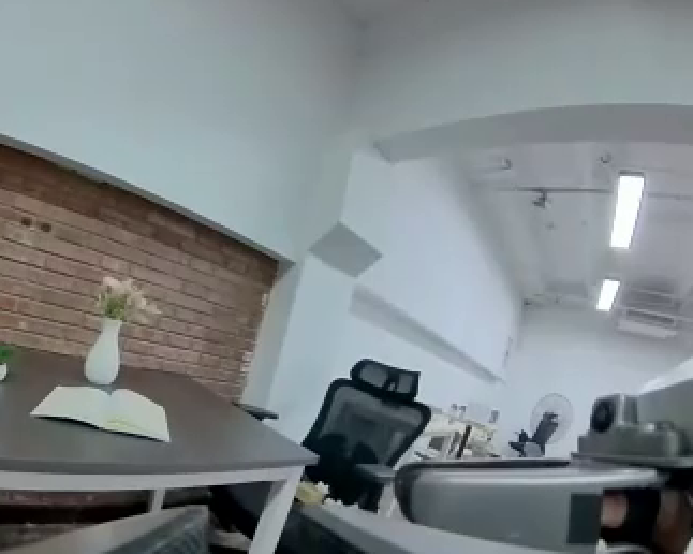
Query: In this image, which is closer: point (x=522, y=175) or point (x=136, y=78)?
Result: point (x=136, y=78)
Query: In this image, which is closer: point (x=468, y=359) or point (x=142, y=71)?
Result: point (x=142, y=71)
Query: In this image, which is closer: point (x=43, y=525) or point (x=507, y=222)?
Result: point (x=43, y=525)
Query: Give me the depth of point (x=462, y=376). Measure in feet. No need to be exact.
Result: 15 feet
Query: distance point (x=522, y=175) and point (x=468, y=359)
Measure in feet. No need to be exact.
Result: 7 feet
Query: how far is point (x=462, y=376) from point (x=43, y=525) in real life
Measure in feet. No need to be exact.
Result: 15 feet
